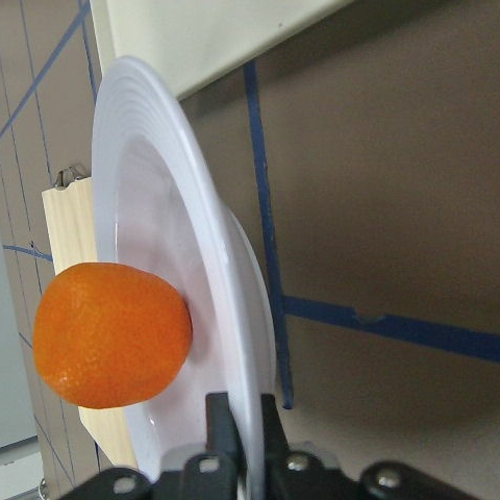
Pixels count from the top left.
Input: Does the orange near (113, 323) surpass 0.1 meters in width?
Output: No
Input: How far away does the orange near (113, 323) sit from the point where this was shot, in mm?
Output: I'd estimate 197 millimeters.
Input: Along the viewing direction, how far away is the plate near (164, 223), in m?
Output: 0.251 meters or so.
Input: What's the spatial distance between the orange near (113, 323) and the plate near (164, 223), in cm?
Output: Around 7.1 centimeters.
